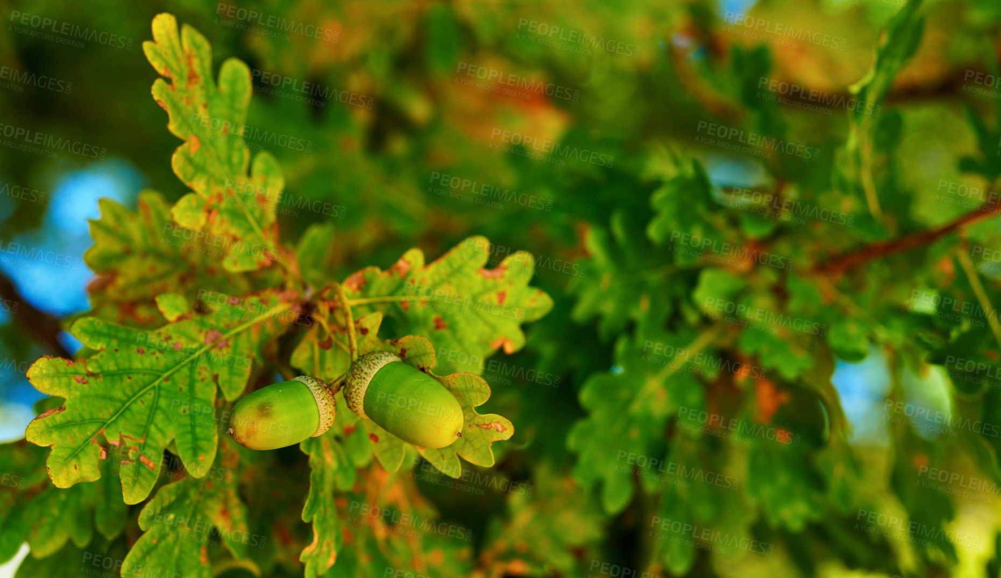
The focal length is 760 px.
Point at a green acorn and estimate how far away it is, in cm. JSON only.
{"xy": [403, 401], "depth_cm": 15.3}
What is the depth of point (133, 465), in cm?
16.5
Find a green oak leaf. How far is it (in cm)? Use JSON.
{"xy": [151, 389], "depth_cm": 17.3}
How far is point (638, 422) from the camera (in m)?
0.251
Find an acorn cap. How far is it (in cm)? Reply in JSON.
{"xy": [364, 378], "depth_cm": 16.4}
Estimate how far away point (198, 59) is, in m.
0.189
